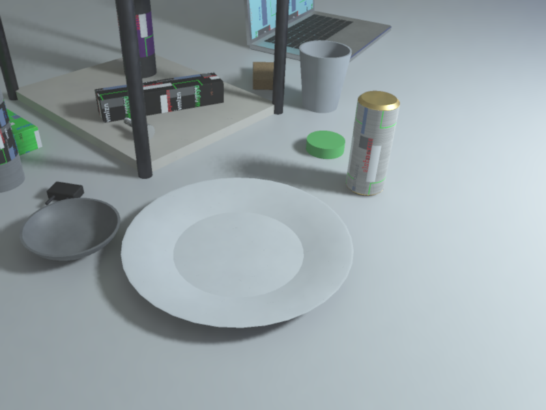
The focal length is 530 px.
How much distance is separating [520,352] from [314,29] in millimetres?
958

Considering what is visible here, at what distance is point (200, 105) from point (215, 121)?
0.194ft

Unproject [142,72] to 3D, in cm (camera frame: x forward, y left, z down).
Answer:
(97.1, 24.0, -24.5)

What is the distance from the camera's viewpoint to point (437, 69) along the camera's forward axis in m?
1.123

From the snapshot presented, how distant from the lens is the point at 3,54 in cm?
87.1

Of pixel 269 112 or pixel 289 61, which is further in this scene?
pixel 289 61

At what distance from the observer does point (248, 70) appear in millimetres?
1077

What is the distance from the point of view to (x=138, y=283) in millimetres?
538

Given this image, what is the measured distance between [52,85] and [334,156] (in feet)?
1.712

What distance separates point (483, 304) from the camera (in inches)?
22.09

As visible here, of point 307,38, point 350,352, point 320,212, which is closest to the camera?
point 350,352

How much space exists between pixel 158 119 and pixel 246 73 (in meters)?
0.283

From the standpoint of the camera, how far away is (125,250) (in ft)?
1.896

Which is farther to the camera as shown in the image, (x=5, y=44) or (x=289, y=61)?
(x=289, y=61)

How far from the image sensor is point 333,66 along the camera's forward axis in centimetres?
86.6

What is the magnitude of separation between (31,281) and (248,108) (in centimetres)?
46.5

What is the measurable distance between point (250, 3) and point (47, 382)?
0.905m

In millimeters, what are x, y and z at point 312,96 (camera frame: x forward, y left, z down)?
(908, -69, -187)

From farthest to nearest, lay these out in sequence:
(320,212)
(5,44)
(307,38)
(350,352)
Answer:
(307,38), (5,44), (320,212), (350,352)

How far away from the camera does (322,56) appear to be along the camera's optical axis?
937 millimetres

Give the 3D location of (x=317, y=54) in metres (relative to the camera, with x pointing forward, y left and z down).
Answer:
(0.935, -0.079, -0.267)

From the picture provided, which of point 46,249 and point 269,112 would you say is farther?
point 269,112

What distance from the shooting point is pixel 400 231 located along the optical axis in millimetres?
658
